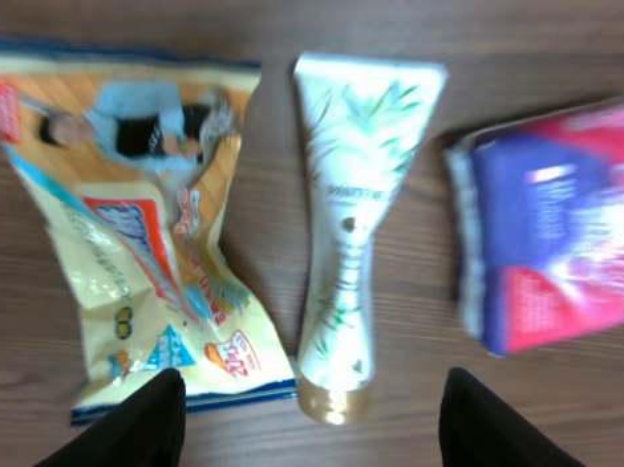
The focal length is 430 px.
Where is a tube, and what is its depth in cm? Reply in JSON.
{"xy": [367, 97], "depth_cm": 22.6}
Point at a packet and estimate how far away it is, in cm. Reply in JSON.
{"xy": [583, 178], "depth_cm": 21.7}
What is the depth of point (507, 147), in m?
0.216
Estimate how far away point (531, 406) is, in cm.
34.1
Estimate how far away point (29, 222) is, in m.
0.258
